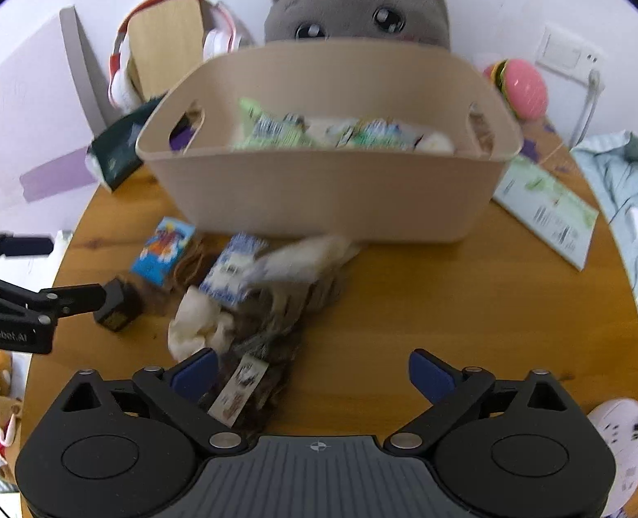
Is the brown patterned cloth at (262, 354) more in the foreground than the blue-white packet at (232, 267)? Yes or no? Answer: yes
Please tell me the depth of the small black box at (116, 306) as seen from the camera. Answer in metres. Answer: 0.229
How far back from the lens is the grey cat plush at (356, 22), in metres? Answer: 0.268
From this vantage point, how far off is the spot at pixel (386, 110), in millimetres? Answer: 325
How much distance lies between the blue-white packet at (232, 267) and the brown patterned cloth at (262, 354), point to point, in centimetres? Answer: 7.3
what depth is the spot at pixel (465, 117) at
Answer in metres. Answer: 0.277
